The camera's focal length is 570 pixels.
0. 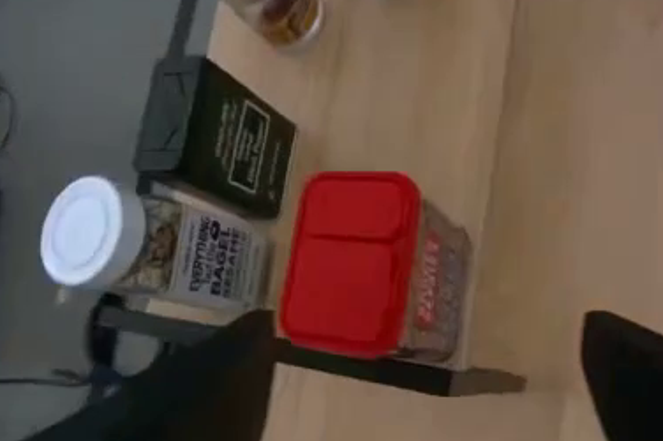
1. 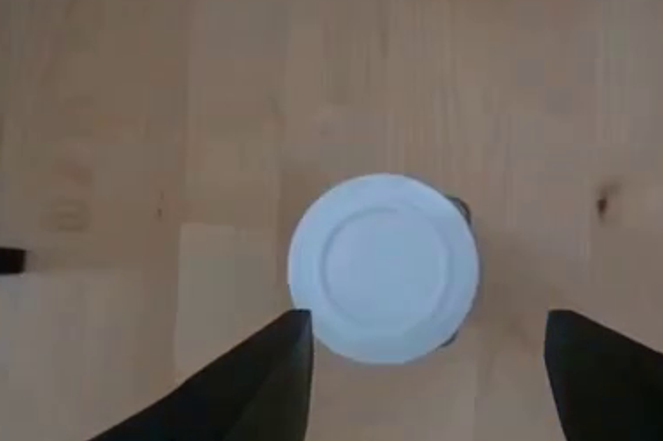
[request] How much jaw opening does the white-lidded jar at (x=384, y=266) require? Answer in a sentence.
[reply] The width of the white-lidded jar at (x=384, y=266) is 4.4 centimeters.
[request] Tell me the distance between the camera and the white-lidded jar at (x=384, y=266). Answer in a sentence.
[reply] The scene depth at the white-lidded jar at (x=384, y=266) is 13.0 centimeters.
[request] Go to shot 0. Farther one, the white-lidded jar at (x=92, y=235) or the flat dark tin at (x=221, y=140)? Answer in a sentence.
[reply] Of the pair the white-lidded jar at (x=92, y=235) and the flat dark tin at (x=221, y=140), the one farther out is the flat dark tin.
